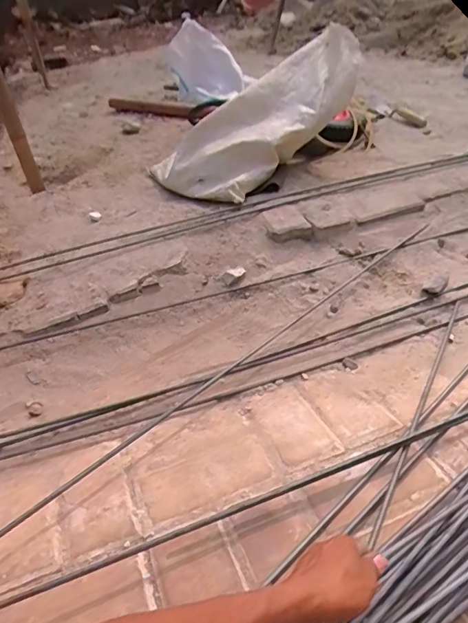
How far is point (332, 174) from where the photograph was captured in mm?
1373

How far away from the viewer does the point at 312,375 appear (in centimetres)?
86.3

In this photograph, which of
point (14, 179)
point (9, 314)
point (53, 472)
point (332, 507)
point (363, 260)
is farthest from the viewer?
point (14, 179)

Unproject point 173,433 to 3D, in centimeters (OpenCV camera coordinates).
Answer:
(-9.9, 20.1, 78.3)

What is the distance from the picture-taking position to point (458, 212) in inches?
49.68

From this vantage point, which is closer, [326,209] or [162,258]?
[162,258]

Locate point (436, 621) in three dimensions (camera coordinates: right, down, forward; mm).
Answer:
(213, 327, 500)

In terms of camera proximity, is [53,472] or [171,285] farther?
[171,285]

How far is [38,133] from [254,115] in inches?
54.78

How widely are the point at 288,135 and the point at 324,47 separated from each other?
12.57 inches

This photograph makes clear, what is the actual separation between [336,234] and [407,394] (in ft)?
1.684

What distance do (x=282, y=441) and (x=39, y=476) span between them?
0.390m

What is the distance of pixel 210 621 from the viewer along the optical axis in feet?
1.032

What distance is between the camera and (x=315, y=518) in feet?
2.058

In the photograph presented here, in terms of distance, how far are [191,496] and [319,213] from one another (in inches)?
31.30

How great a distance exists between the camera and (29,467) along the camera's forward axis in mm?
771

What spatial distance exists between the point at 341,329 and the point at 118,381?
1.490 feet

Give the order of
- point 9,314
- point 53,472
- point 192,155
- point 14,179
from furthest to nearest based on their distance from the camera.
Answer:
point 14,179
point 192,155
point 9,314
point 53,472

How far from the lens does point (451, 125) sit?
1.686 meters

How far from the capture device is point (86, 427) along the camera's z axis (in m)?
0.814

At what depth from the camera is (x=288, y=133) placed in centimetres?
129.1

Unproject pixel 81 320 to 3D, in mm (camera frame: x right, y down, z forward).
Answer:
(-320, 20, 999)

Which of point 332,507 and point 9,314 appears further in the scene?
point 9,314
